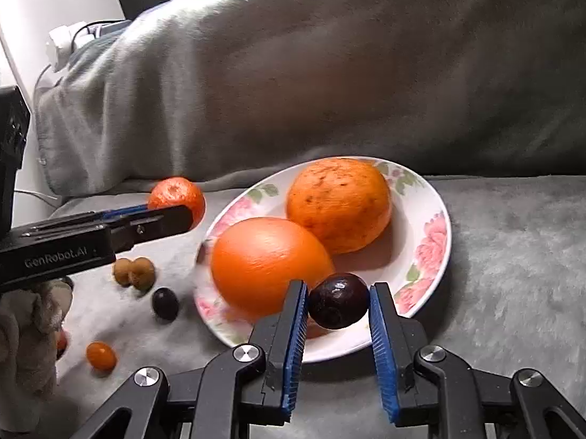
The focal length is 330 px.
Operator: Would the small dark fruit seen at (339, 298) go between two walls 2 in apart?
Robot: yes
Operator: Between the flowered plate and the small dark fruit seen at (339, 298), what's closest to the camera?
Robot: The nearer one is the small dark fruit.
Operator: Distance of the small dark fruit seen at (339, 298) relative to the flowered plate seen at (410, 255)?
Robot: Somewhere around 4.0 in.
